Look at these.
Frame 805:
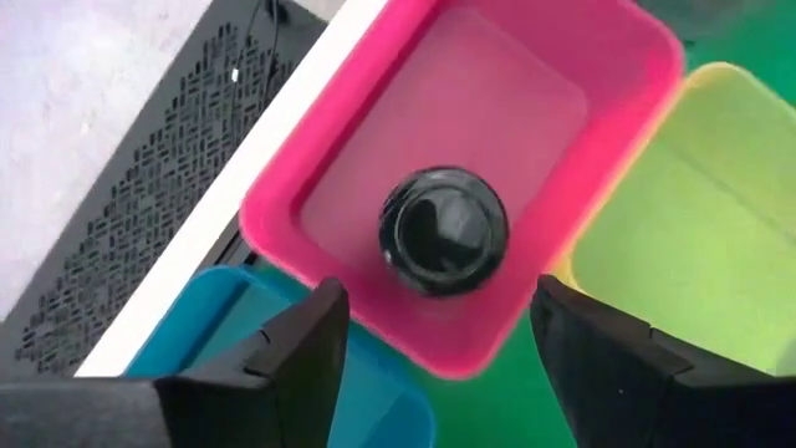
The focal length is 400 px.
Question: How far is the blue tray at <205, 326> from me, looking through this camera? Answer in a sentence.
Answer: It's about 0.223 m away.

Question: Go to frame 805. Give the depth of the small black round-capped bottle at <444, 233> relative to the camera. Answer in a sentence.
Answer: I'd say 0.133 m.

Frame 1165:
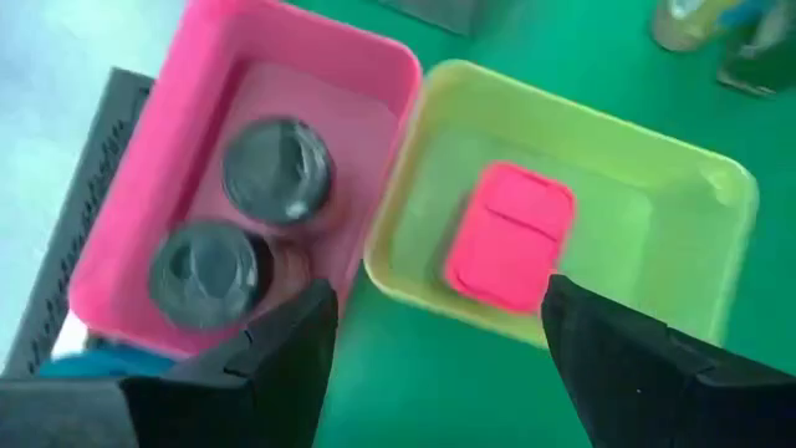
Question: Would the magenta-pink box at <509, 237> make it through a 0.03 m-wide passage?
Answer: no

